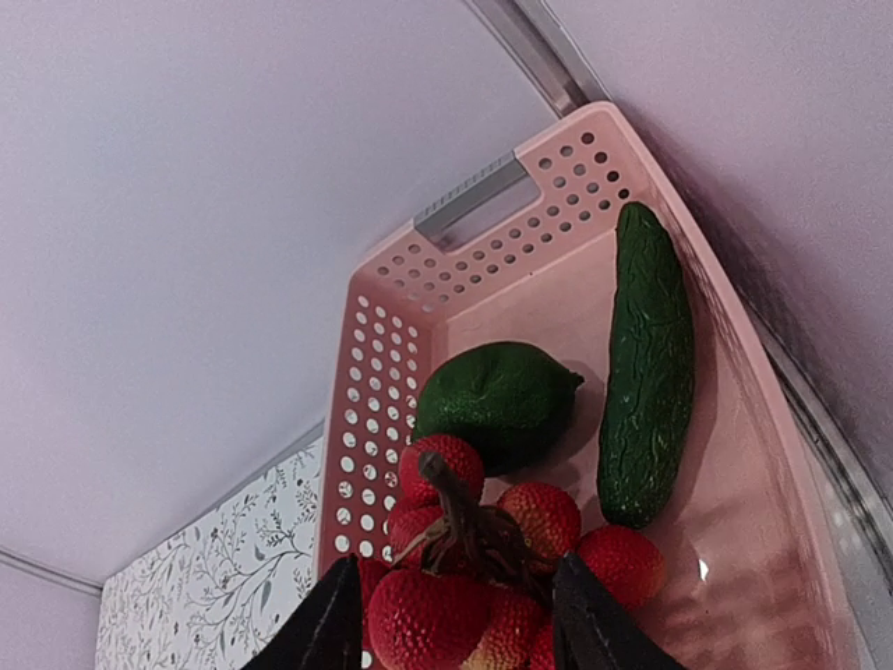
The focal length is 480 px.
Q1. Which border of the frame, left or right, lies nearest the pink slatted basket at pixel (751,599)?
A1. right

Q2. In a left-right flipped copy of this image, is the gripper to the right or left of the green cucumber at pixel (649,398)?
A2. right

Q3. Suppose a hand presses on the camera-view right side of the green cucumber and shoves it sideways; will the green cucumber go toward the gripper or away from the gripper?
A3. toward the gripper

